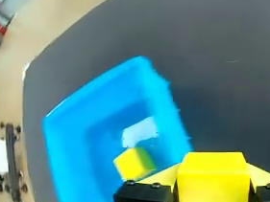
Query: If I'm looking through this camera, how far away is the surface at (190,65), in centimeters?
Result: Maybe 24.0 cm.
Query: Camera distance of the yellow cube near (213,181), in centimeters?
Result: The yellow cube near (213,181) sits about 8.2 cm away.
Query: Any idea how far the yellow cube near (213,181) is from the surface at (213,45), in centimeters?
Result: ~19.2 cm
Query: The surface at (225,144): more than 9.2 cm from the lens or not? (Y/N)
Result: Y
